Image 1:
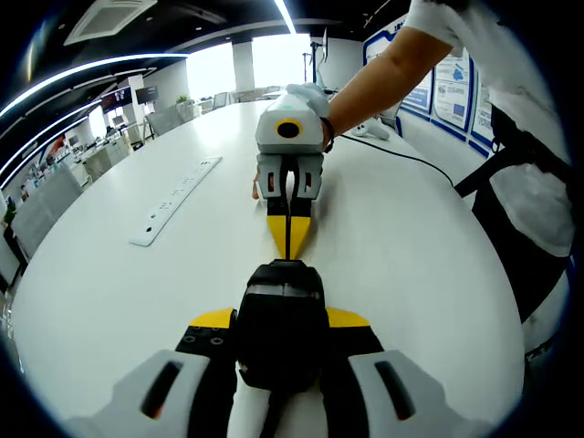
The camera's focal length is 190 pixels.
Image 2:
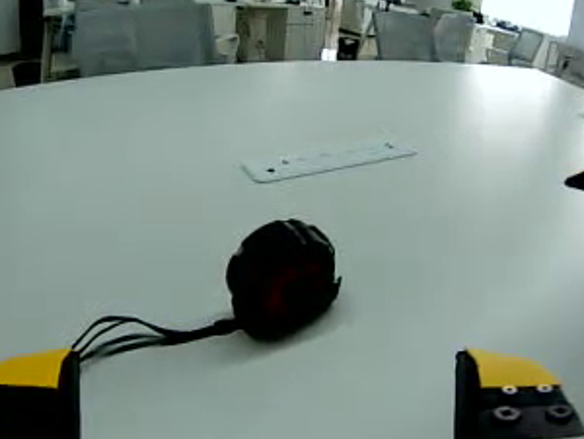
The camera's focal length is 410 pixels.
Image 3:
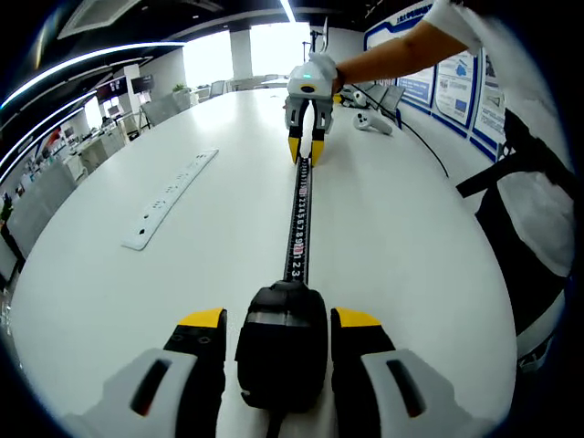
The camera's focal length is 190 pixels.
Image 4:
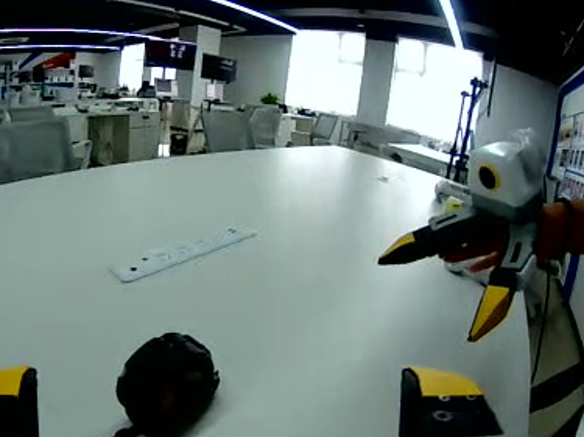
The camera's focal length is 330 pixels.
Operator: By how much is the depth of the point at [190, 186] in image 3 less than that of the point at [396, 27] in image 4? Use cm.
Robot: 490.0
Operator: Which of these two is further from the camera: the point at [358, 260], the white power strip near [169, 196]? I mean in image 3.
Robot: white power strip near [169, 196]
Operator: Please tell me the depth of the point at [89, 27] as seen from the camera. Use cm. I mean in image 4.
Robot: 477.7
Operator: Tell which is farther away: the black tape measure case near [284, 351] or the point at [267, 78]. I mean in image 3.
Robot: point at [267, 78]
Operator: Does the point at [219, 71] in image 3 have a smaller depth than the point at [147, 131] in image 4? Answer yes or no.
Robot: No
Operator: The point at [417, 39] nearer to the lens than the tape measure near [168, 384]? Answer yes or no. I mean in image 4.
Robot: No
